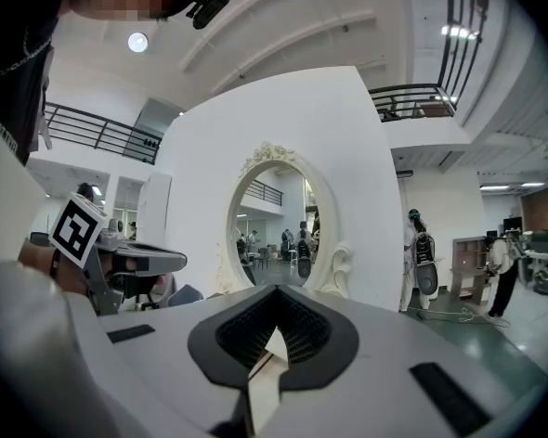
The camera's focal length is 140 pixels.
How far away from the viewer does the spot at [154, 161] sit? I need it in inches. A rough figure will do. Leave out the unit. 107
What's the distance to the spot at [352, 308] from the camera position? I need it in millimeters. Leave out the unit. 68
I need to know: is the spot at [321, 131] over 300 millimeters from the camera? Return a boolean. True
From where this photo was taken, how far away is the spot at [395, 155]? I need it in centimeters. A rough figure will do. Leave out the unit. 159
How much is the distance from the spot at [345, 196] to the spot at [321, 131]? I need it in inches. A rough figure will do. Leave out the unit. 11
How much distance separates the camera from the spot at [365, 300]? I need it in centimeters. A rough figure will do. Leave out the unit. 34
